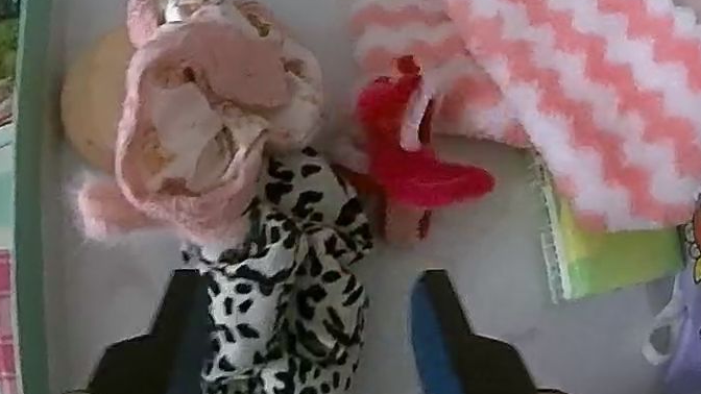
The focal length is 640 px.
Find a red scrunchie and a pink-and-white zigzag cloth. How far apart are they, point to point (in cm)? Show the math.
Red scrunchie: at (412, 159), depth ≈ 18.1 cm
Pink-and-white zigzag cloth: at (601, 56), depth ≈ 16.8 cm
Gap across the image ≈ 6.1 cm
Depth gap = 18.1 - 16.8 = 1.3 cm
Total distance = √(gap across the image² + depth gap²) = √(6.1² + 1.3²) = 6.2 cm
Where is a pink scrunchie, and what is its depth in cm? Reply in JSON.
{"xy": [202, 117], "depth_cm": 15.8}
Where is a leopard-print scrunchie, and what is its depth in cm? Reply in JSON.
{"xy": [282, 348], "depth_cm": 16.3}
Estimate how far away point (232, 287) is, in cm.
15.2
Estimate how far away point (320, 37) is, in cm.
22.1
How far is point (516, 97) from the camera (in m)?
0.178
